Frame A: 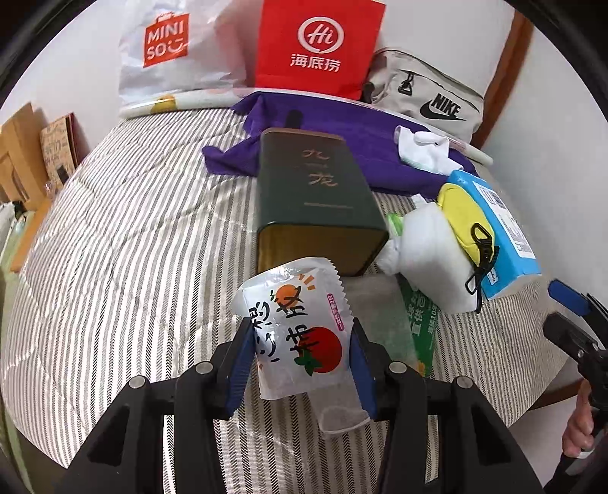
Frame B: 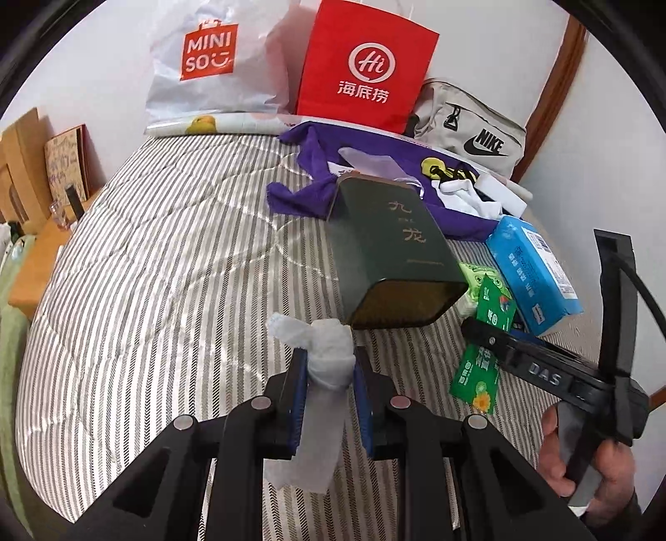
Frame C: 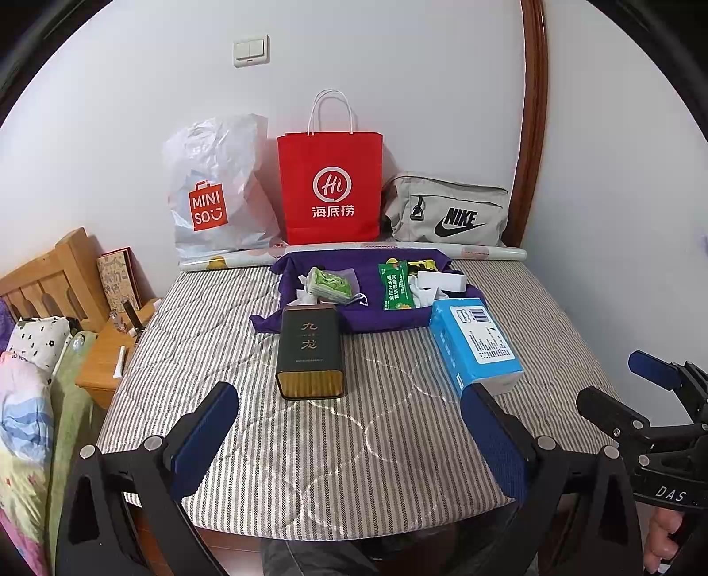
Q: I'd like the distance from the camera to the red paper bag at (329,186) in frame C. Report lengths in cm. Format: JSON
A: {"result_cm": 56.5}
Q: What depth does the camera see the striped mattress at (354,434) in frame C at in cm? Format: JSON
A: {"result_cm": 30.4}
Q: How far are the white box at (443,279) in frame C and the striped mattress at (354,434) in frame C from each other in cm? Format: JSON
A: {"result_cm": 28.6}
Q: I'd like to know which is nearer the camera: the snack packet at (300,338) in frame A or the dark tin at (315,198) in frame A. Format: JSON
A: {"result": "snack packet"}
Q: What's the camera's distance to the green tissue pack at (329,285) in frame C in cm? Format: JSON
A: {"result_cm": 45.3}
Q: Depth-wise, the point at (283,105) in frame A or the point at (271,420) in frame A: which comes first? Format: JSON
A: {"result": "point at (271,420) in frame A"}
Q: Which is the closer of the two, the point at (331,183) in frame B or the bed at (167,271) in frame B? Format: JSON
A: {"result": "bed at (167,271) in frame B"}
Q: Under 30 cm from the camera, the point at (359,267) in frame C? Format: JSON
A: {"result": false}
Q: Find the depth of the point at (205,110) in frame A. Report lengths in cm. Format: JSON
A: {"result_cm": 32.3}
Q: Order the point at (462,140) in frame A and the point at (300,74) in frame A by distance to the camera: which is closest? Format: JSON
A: {"result": "point at (300,74) in frame A"}
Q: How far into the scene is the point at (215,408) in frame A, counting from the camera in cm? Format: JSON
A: {"result_cm": 6.3}
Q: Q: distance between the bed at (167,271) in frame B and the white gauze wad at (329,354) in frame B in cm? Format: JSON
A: {"result_cm": 16.2}
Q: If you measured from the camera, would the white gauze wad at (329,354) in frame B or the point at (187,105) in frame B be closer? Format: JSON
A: {"result": "white gauze wad at (329,354) in frame B"}
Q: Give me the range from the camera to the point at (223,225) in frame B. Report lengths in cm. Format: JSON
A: {"result_cm": 22.5}
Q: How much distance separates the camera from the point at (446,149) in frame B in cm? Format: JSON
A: {"result_cm": 44.7}
